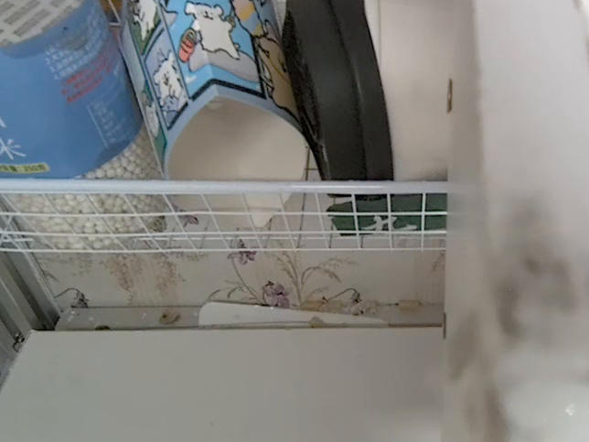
**Question:** Give the depth of pixel (x=379, y=192) relative to the camera.
**Answer:** 225 mm

**Question:** What's the camera depth reading for pixel (x=282, y=352)?
**Answer:** 487 mm

**Question:** Tell me the distance from the viewpoint to pixel (x=357, y=315).
**Answer:** 533 mm

**Question:** need distance pixel (x=94, y=48) to pixel (x=84, y=278)
**Answer:** 355 mm

**Question:** In this picture, how far from the camera is pixel (x=84, y=278)?
**Answer:** 563 mm

**Question:** Measure pixel (x=271, y=2) to pixel (x=379, y=192), straight line.
**Answer:** 80 mm

**Question:** Relative to the camera, is pixel (x=271, y=2) farther off than pixel (x=283, y=316)?
**Answer:** no

